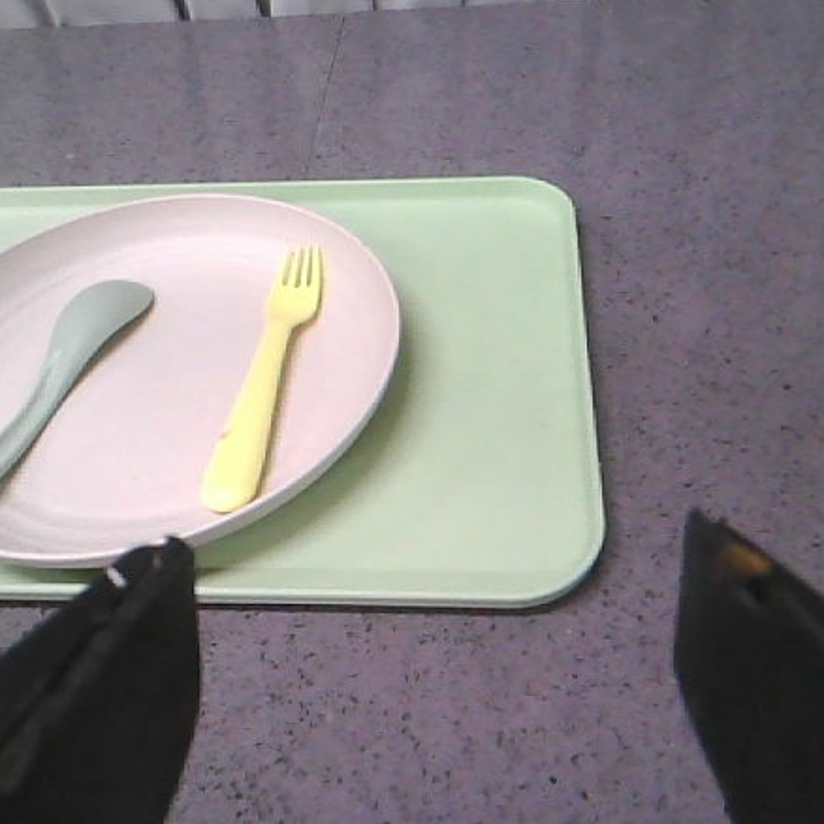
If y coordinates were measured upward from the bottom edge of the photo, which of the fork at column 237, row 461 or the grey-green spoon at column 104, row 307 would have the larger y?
the grey-green spoon
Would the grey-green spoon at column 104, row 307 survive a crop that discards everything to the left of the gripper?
no
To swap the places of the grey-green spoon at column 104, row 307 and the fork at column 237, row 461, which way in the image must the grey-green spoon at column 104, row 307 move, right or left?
right
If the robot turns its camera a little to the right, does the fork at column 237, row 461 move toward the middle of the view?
no
